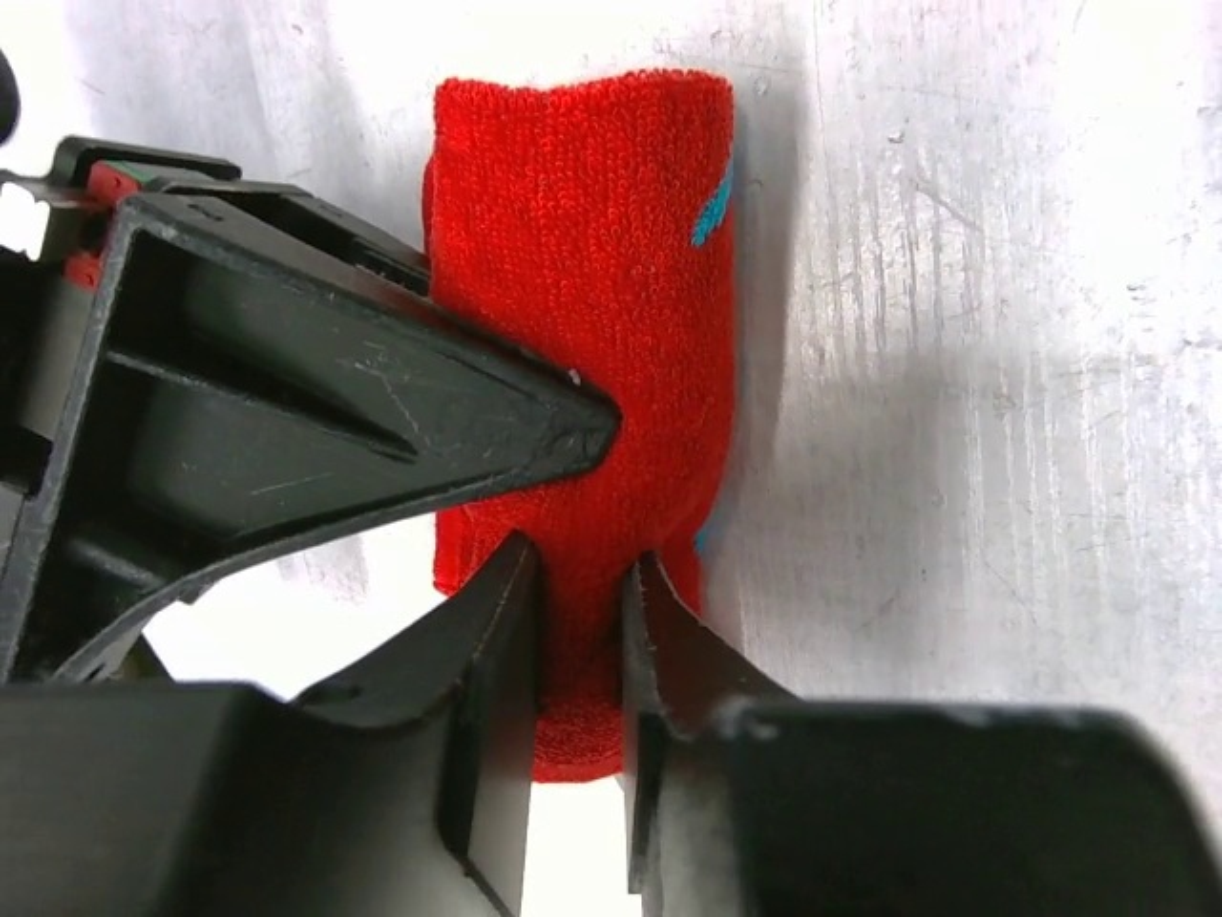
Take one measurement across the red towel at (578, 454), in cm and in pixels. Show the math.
Real size ≈ 12.4 cm
Endpoints: (578, 86), (578, 780)
Size in the image = 780 − 86 = 694 px
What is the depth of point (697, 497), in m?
0.141
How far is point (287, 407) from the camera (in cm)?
12.6
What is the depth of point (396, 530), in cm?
21.9
